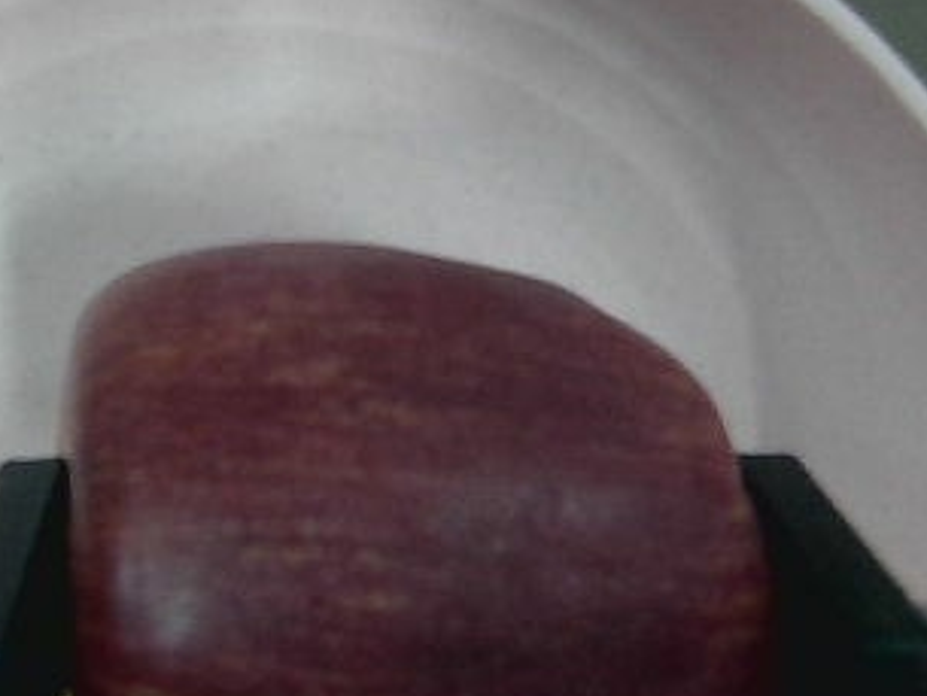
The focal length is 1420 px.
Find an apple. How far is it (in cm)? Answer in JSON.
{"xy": [423, 578], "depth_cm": 11.5}
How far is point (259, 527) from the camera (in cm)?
11.6
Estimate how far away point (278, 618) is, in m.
0.113
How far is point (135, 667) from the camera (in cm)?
11.3
